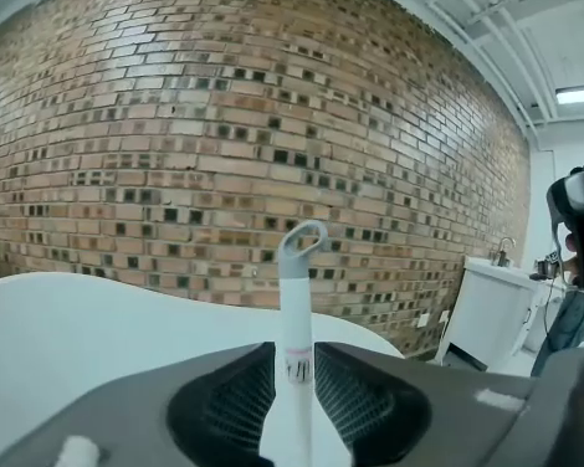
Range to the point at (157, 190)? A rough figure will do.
approx. 53 cm

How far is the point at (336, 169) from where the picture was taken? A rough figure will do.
approx. 68 cm

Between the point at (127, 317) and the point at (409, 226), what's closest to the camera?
the point at (127, 317)

